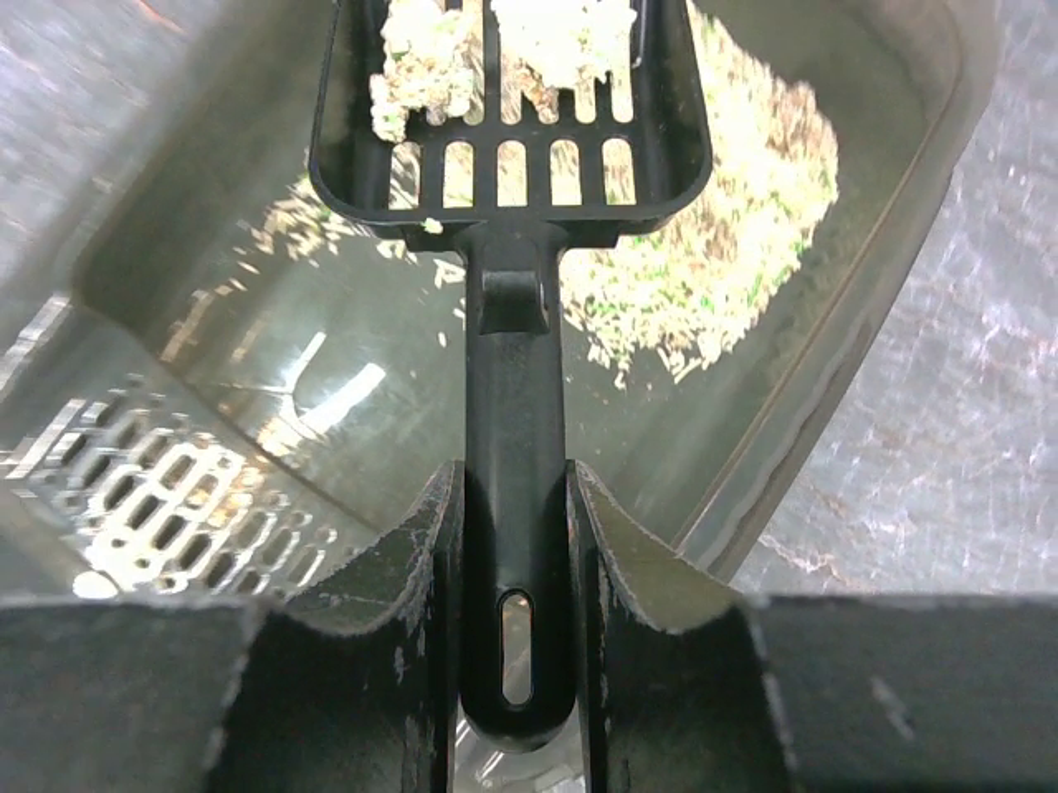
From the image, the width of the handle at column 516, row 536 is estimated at 2 cm.
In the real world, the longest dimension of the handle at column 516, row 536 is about 11 cm.
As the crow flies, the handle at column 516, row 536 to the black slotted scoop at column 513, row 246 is 7 cm.
